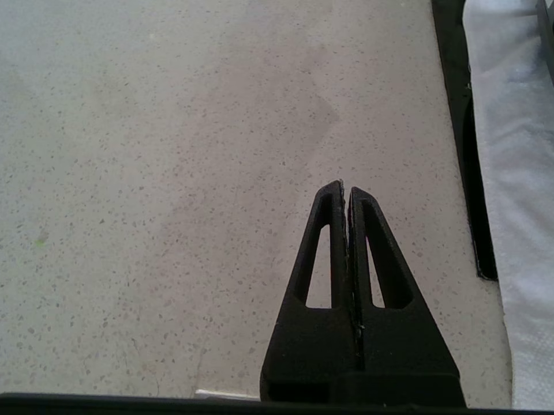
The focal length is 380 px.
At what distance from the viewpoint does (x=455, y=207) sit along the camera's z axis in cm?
32.5

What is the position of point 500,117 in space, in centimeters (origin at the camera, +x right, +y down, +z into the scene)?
(23.0, -9.3, 36.7)

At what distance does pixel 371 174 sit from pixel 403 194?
3.6cm

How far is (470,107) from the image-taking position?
386 millimetres

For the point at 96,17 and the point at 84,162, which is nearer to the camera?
the point at 84,162

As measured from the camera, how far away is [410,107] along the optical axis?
0.396m

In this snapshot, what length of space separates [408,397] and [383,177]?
0.987 feet

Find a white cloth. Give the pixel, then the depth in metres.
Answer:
(541, 230), 0.298 metres

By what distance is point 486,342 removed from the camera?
0.867 feet

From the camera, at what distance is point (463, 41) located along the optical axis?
444mm

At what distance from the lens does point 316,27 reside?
47.9 centimetres

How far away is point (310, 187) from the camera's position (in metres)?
0.342

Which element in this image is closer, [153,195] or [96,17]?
[153,195]

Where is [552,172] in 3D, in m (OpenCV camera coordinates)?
(0.255, -0.033, 0.325)

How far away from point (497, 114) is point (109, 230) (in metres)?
0.388

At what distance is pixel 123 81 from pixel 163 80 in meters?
0.043

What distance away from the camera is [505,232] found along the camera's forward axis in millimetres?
301
